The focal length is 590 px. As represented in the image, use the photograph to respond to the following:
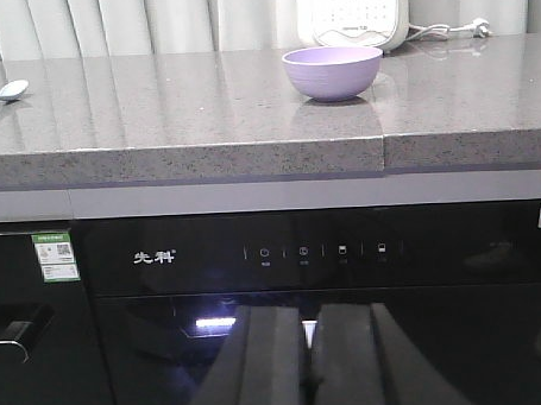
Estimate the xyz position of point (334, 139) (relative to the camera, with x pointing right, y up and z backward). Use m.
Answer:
(0.069, 0.068, -0.633)

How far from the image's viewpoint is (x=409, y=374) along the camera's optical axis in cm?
8.8

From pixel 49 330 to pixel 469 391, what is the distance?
0.550m

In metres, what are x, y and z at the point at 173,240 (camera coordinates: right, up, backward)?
(-0.117, -0.046, -0.722)

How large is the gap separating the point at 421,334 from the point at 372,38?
1.757 feet

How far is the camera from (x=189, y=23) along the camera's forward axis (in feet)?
4.050

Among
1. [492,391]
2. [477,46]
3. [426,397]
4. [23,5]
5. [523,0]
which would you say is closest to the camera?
[426,397]

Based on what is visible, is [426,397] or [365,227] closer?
[426,397]

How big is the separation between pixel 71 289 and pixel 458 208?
0.479 m

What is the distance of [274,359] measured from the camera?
0.095 metres

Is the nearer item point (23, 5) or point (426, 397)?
point (426, 397)

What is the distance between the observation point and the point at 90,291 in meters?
0.755

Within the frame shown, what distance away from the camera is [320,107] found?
0.758 meters

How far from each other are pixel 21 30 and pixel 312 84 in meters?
0.811

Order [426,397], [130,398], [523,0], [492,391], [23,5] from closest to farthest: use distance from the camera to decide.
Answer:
1. [426,397]
2. [492,391]
3. [130,398]
4. [523,0]
5. [23,5]

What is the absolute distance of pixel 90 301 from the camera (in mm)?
760

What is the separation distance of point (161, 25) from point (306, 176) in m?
0.740

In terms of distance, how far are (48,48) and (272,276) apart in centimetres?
84.6

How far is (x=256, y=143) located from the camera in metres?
0.644

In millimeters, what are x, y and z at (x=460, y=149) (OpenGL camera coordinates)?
(206, 58, -625)

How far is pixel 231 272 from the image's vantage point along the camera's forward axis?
2.403 ft

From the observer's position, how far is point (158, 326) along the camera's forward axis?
2.533 feet
